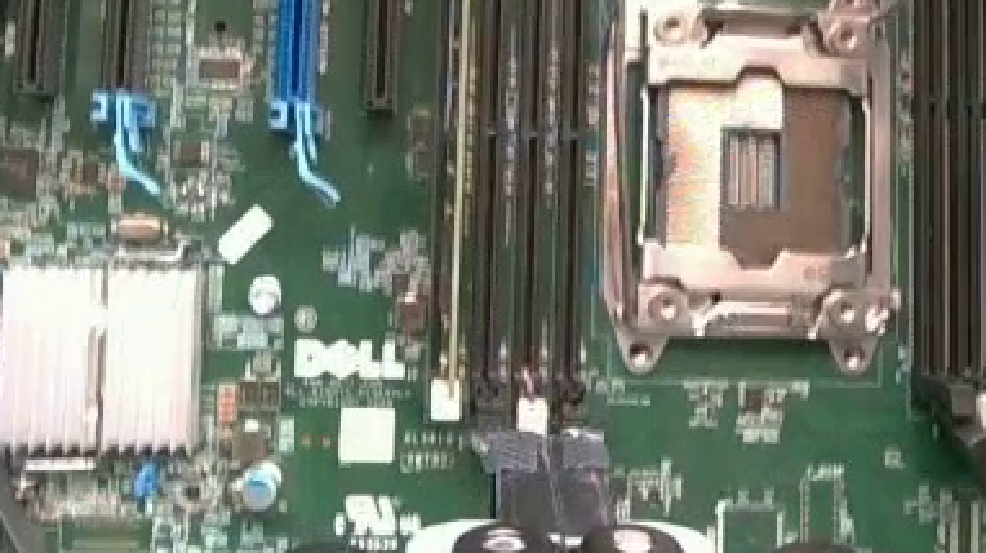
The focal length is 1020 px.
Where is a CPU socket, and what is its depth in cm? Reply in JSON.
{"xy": [744, 107], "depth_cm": 26.1}
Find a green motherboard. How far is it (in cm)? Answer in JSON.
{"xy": [754, 443], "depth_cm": 25.7}
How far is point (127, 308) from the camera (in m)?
0.23
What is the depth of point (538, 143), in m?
0.25
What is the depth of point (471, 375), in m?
0.24
